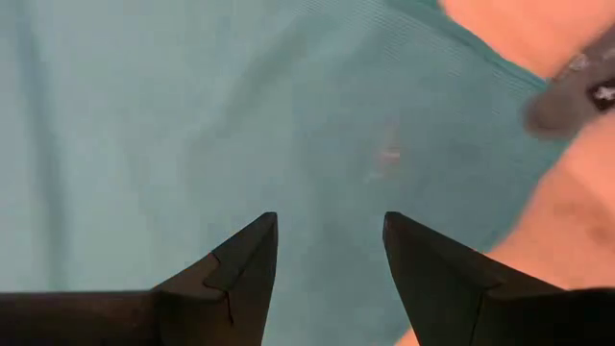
what's the real distance the point at (294, 257) to the point at (273, 145)
Answer in cm. Round it.
Answer: 5 centimeters.
Okay, the point at (389, 104) versus the point at (83, 173): which one's closer to the camera?
a. the point at (83, 173) b. the point at (389, 104)
Answer: b
What is the Euclidean distance between the point at (538, 241) and the point at (304, 200)?
a. 9 centimeters b. 16 centimeters
Answer: a
Estimate how far the point at (389, 104) lies from the point at (320, 77) in the physical scene.
a. 2 centimeters b. 3 centimeters
Answer: b
Give me the depth of the point at (320, 77).
a. 14 centimeters b. 6 centimeters c. 29 centimeters
Answer: a
What is the distance between the camera and the point at (304, 200)?
a. 25 centimeters b. 79 centimeters c. 14 centimeters d. 44 centimeters
Answer: c
whats closer to the camera the point at (294, 257) or the point at (538, 241)
a. the point at (538, 241) b. the point at (294, 257)
Answer: a
